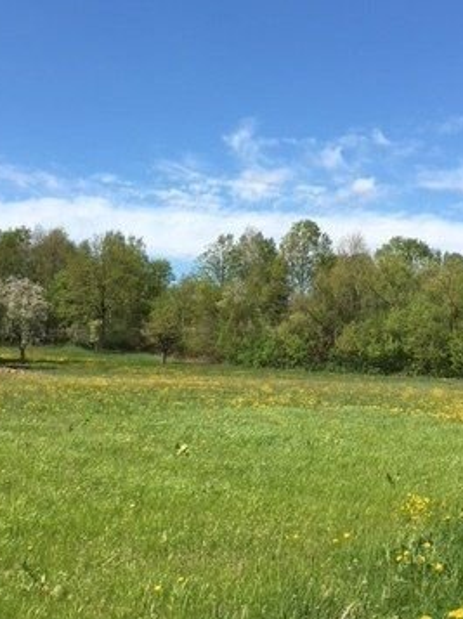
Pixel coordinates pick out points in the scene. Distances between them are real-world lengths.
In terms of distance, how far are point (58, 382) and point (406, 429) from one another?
25.0 meters

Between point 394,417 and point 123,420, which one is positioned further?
point 394,417

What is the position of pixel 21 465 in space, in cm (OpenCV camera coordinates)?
(-316, 237, 1281)

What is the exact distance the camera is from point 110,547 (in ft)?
26.8

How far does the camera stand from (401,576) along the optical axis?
6869 mm

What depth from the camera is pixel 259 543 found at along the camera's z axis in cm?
848

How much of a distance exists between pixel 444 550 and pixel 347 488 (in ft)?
14.8

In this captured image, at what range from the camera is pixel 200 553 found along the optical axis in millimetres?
8083

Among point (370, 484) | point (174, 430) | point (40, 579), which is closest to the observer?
point (40, 579)

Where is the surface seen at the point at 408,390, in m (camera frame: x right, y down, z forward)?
(10.26, 4.76, 48.72)

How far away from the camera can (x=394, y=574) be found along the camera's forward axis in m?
6.85

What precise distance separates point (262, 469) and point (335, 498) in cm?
265

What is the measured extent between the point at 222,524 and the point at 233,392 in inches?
1262

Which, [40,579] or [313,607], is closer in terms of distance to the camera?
[313,607]

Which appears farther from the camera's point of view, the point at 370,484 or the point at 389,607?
the point at 370,484

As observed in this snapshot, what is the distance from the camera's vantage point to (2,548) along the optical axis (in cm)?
782

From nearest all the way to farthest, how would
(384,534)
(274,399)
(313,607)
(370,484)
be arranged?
(313,607), (384,534), (370,484), (274,399)

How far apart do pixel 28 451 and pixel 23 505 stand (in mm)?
4908

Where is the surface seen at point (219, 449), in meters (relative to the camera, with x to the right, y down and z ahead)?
(-0.23, 2.69, 16.12)

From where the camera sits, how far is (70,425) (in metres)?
20.0

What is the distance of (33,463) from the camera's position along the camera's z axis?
42.6 feet

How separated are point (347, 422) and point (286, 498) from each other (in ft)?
42.4

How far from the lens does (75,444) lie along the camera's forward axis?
15.8 meters
